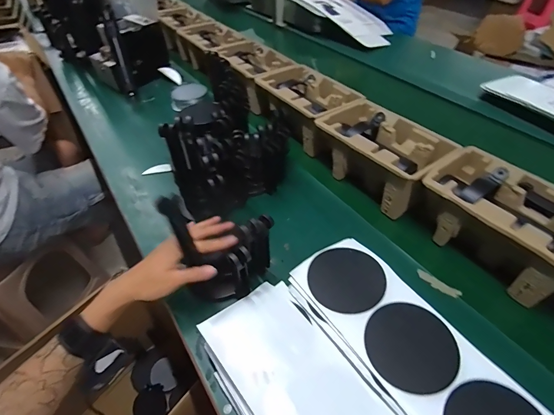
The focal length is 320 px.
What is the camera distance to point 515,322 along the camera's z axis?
0.457 metres

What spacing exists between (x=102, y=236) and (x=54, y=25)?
84.1 centimetres

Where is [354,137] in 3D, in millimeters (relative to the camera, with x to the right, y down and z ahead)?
(138, -124, 571)

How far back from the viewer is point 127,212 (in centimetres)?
59.8

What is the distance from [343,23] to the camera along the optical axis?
1.197 metres

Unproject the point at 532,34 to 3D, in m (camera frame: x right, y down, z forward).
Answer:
(1.624, -1.099, 2.048)

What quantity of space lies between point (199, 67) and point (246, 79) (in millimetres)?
375

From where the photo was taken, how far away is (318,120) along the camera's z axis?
61.3 centimetres

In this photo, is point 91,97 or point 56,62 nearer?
point 91,97

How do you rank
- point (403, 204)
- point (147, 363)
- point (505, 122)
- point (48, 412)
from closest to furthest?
1. point (48, 412)
2. point (403, 204)
3. point (505, 122)
4. point (147, 363)

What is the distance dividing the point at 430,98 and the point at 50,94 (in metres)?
1.312

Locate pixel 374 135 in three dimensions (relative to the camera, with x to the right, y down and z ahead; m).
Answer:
(0.190, -0.141, 0.629)

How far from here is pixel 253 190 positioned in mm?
603

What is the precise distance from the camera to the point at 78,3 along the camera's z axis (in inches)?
37.98

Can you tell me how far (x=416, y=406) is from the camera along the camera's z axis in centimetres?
30.7

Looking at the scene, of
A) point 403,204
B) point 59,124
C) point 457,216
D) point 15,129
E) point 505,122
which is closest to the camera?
point 457,216

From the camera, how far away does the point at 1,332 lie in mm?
887

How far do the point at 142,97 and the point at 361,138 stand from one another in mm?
655

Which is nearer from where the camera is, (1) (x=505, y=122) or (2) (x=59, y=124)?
(1) (x=505, y=122)

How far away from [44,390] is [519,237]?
599 millimetres

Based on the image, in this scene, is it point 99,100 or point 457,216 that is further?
point 99,100

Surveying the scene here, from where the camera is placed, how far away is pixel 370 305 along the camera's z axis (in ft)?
1.233

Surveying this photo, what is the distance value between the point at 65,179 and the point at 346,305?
0.895 metres
